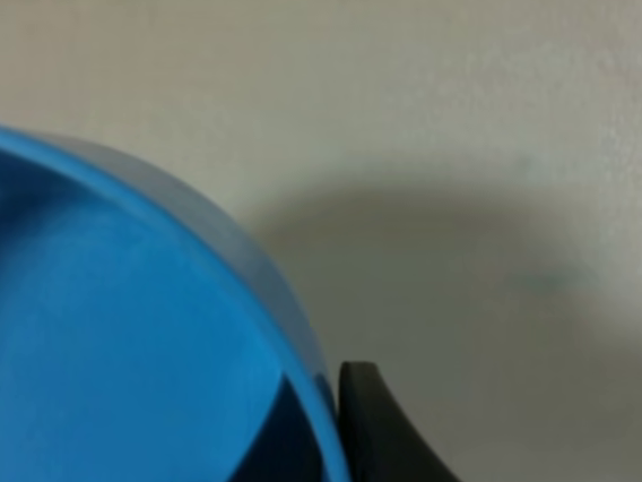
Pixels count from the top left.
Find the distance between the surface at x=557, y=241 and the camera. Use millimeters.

Roughly 217 millimeters

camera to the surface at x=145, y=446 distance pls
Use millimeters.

Roughly 137 millimeters

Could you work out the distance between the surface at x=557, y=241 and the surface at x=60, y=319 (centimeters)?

Roughly 15 centimeters

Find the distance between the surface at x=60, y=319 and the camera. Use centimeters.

Roughly 14 centimeters

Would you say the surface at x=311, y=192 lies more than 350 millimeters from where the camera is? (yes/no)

No

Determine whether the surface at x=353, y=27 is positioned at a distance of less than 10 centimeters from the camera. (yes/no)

No

